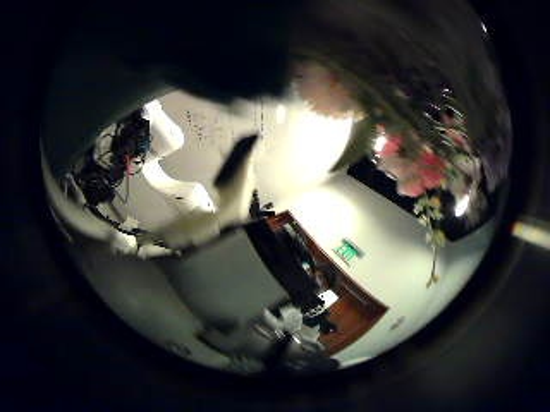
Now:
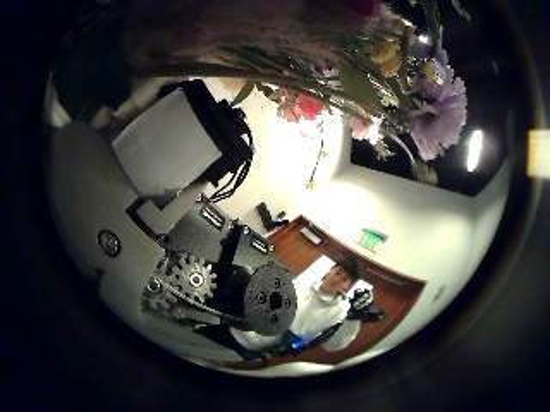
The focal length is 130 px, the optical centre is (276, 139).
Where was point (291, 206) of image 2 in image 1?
[280, 200]
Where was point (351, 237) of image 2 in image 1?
[330, 245]
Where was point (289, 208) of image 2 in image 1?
[278, 201]
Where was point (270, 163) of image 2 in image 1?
[272, 154]
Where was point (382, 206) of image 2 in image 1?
[365, 223]
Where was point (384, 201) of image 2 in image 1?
[368, 219]
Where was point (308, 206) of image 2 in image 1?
[297, 205]
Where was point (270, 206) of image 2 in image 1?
[260, 194]
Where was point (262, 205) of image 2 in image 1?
[254, 191]
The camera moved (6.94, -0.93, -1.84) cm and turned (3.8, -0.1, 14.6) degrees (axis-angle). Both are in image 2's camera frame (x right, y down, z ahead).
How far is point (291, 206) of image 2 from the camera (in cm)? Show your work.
In image 1: (280, 200)
Lens distortion: too large to triangulate
Estimated depth ~ 162.0 cm
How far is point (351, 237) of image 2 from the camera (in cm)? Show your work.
In image 1: (330, 245)
Lens distortion: too large to triangulate
Estimated depth ~ 108.0 cm
